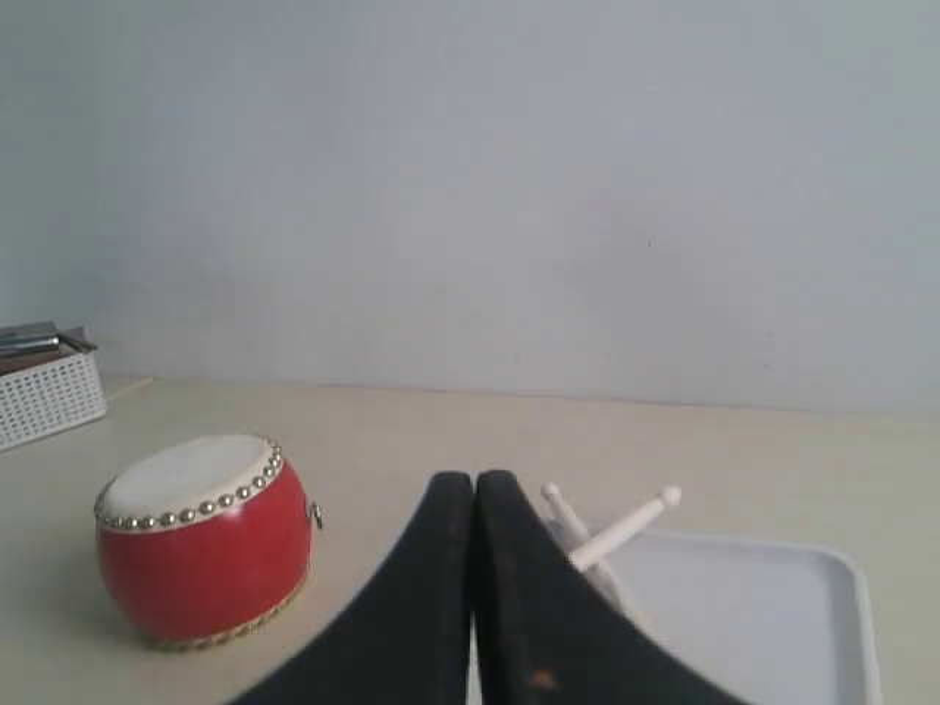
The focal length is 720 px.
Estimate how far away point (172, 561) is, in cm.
43.6
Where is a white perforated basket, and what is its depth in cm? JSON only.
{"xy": [44, 398], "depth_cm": 89.5}
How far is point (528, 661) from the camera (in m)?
0.07
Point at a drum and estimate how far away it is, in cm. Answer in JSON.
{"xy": [203, 545], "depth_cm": 44.0}
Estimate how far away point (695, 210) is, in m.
0.62
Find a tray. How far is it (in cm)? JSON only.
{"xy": [764, 619], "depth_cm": 42.2}
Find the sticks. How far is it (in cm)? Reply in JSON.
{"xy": [624, 523], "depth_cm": 48.2}
